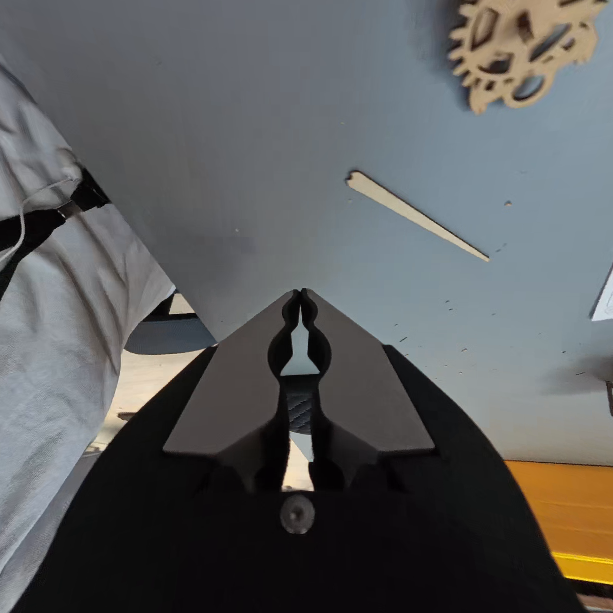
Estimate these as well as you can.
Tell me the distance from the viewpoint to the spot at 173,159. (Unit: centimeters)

16.4 centimeters

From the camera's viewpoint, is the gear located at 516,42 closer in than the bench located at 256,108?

Yes

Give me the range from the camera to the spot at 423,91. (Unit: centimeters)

13.2 centimeters

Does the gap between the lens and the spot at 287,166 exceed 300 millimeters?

No

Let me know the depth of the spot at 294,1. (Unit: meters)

0.117 meters

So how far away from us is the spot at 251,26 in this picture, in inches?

4.8 inches

